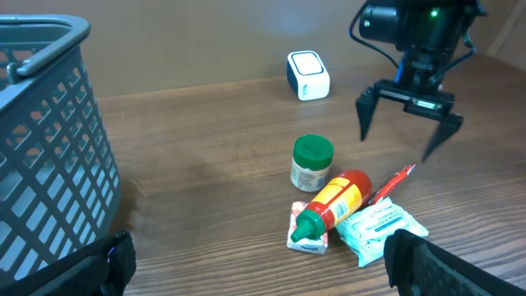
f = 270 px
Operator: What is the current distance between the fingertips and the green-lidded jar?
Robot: 35.2 cm
